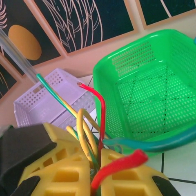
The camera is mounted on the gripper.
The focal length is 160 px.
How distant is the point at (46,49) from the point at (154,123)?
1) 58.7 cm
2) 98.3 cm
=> 1
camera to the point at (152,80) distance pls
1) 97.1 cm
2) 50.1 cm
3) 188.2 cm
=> 2
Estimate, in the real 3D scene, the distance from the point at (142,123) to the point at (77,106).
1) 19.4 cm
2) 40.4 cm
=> 1
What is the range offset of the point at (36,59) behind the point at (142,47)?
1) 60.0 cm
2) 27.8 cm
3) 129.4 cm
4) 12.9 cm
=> 2
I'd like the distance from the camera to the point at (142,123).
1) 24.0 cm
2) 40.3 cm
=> 2
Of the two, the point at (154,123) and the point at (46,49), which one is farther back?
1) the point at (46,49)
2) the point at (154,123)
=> 1
